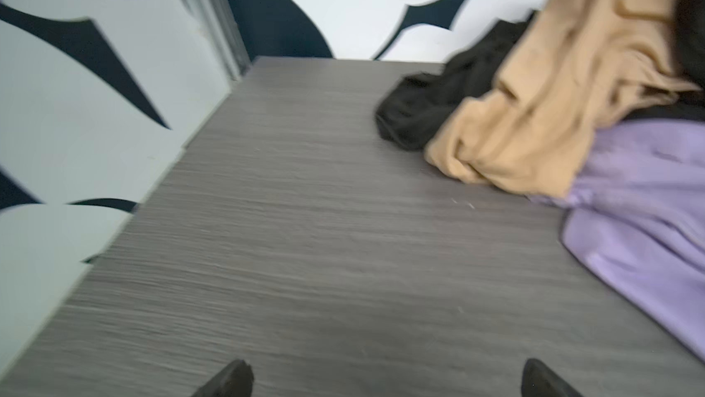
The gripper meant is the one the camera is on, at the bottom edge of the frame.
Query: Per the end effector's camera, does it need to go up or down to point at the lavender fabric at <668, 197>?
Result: up
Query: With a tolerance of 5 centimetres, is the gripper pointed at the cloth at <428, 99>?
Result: Nope.
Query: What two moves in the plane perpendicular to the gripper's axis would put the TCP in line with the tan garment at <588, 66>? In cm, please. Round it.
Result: right by 15, up by 9
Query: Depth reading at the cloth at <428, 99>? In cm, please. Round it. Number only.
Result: 27
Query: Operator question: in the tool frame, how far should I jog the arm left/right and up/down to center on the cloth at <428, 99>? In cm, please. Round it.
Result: right by 5, up by 6
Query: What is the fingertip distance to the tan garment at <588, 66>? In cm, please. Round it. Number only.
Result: 23
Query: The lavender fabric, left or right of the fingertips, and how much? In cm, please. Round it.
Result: right by 18
